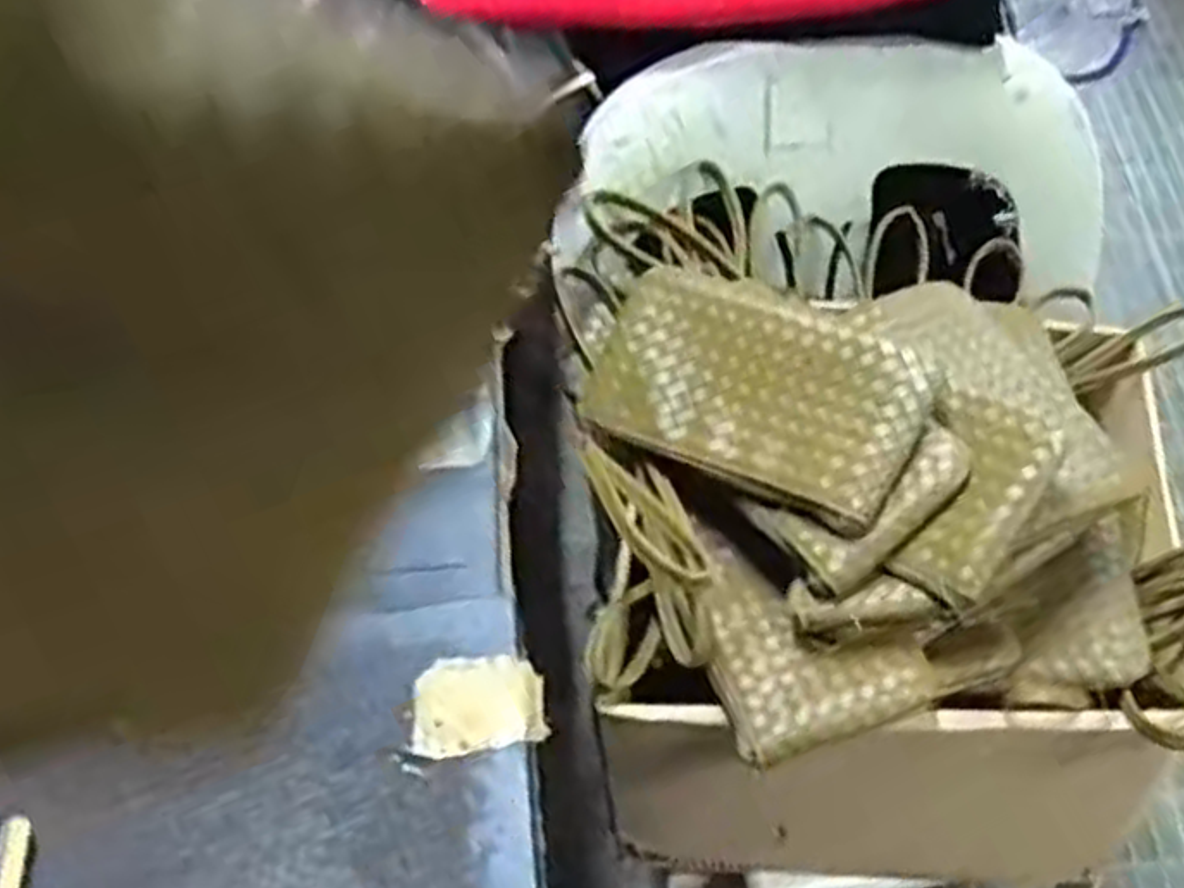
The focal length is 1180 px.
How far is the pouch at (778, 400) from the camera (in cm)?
66.7
